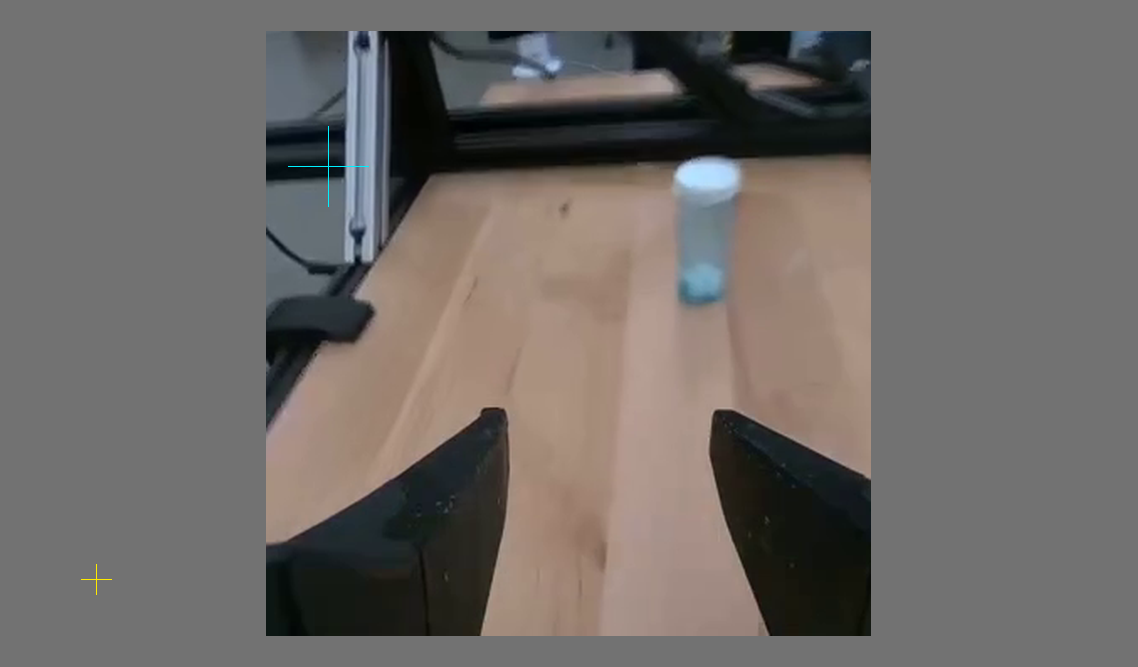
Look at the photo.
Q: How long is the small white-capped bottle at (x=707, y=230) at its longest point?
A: 6.5cm.
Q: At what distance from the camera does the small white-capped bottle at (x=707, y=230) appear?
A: 23.1cm.
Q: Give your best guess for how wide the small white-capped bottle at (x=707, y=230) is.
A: 2.3cm.
